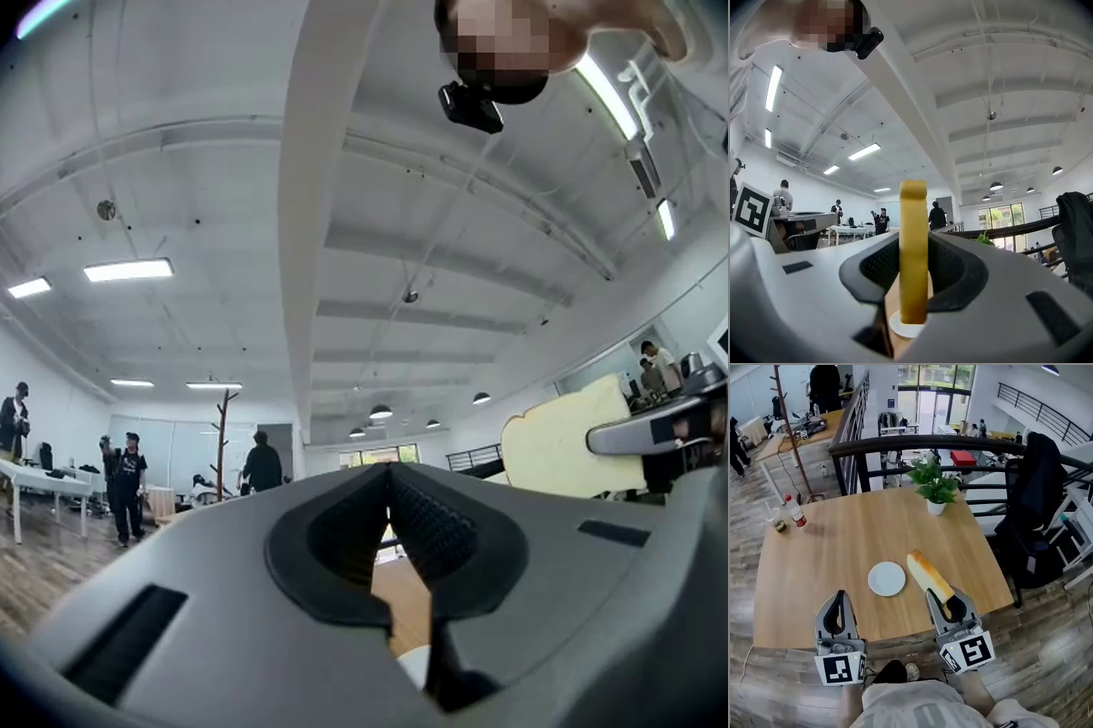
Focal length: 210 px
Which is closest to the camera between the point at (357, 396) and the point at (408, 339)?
the point at (408, 339)

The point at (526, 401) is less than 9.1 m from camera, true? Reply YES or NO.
YES

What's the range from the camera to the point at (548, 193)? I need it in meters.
about 1.66 m

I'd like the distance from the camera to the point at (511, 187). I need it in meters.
about 1.69 m

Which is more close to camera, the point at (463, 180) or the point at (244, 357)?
the point at (463, 180)

